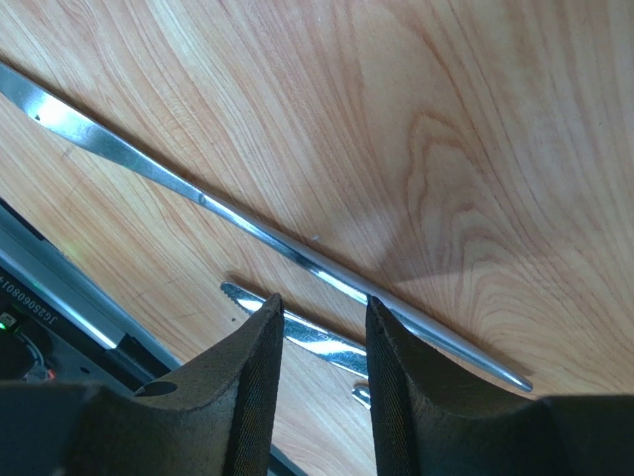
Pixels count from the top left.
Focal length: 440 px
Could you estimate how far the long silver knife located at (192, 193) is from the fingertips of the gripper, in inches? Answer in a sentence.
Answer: The Euclidean distance from the gripper fingertips to the long silver knife located at (192, 193) is 2.3 inches.
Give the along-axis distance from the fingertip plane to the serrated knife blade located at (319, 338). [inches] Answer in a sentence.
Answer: Measured along the approach axis, the fingertips are short of the serrated knife blade located at (319, 338) by 0.3 inches.
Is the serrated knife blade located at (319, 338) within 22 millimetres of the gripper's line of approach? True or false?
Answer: false
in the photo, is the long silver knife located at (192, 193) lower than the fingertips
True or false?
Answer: False.
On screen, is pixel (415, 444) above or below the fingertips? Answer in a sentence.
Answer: In the photo, pixel (415, 444) is below the fingertips.
